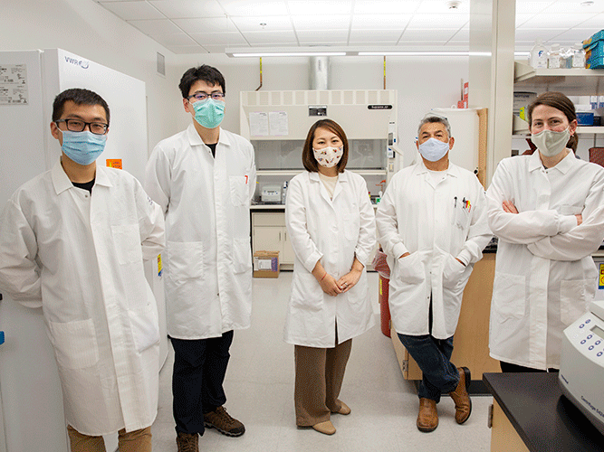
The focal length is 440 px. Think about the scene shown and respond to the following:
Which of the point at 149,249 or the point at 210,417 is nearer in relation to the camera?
the point at 149,249

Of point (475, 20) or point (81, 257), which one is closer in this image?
point (81, 257)

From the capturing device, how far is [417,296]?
2.07 meters

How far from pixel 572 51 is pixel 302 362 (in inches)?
94.8

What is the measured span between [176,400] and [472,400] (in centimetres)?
158

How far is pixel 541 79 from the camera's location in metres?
2.67

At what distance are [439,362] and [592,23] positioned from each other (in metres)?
4.38

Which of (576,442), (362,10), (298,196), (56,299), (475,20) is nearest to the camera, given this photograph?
(576,442)

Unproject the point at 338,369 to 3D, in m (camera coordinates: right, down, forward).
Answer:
(0.18, 0.71, 2.18)

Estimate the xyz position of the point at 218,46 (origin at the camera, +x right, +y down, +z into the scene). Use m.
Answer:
(-1.04, -2.25, 5.58)

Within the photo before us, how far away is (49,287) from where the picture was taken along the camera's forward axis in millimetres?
1464

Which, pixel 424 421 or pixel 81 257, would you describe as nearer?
pixel 81 257

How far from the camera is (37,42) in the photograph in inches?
127

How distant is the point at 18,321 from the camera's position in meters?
1.72

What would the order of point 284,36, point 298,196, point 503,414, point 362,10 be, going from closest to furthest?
point 503,414
point 298,196
point 362,10
point 284,36

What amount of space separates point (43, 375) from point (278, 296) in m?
2.92

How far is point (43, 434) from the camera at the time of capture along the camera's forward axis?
176cm

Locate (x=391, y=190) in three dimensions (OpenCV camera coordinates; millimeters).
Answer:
(456, -182, 2253)

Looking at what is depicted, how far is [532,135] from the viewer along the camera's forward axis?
1815 mm

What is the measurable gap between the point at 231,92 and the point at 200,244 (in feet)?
14.9

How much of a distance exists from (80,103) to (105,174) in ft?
0.79

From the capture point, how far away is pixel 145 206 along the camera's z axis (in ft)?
5.37

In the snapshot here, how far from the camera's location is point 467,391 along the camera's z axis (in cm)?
241
